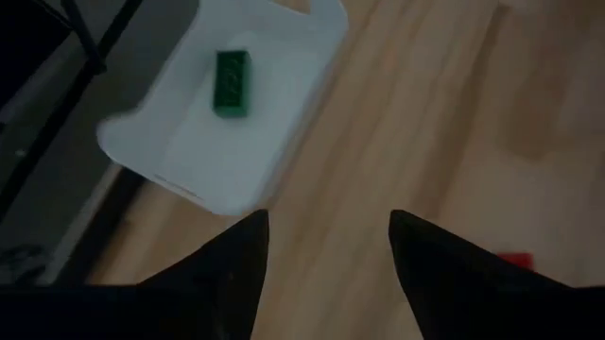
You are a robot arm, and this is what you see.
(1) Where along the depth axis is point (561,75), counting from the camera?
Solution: Estimated at 29.8 centimetres.
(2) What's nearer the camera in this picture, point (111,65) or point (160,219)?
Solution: It looks like point (160,219) is nearer.
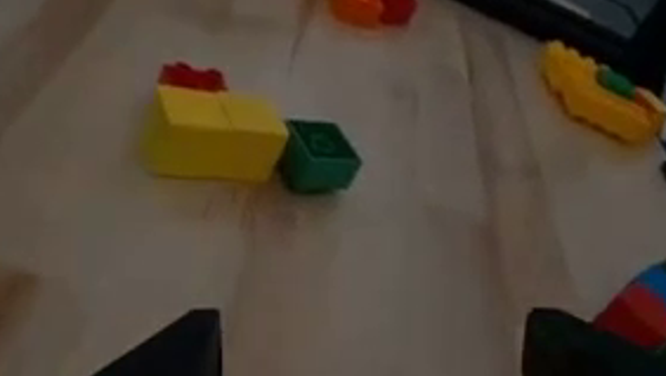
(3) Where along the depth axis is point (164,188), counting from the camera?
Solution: Estimated at 34.3 centimetres.
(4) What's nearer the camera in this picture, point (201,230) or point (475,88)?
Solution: It looks like point (201,230) is nearer.
